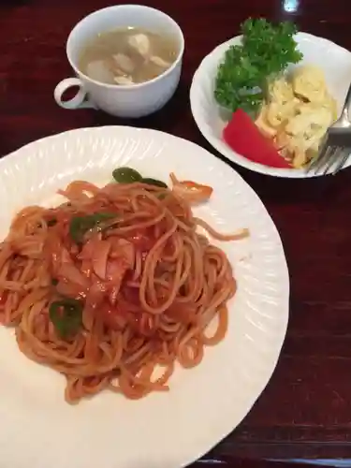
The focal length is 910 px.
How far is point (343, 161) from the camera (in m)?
0.661
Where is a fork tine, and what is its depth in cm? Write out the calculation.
Position in the image: (325, 158)
Edge pixels: (314, 173), (334, 146)
Apparent size = √((334 − 314)² + (173 − 146)²) = 34 px
Real size ≈ 2.5 cm
Distance = focal length × real size ÷ apparent size = 910 × 2.5 ÷ 34 = 66.9 cm
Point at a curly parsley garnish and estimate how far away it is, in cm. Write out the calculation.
Position in the image: (255, 64)
Edge pixels: (223, 106), (286, 21)
Apparent size = √((286 − 223)² + (106 − 21)²) = 106 px
Real size ≈ 8.1 cm
Distance = focal length × real size ÷ apparent size = 910 × 8.1 ÷ 106 = 69.5 cm
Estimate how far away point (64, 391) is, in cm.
59.4
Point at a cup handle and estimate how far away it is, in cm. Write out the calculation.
Position in the image: (76, 99)
Edge pixels: (57, 85), (95, 108)
Apparent size = √((95 − 57)² + (108 − 85)²) = 44 px
Real size ≈ 3.4 cm
Distance = focal length × real size ÷ apparent size = 910 × 3.4 ÷ 44 = 70.3 cm
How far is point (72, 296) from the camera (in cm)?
60.9
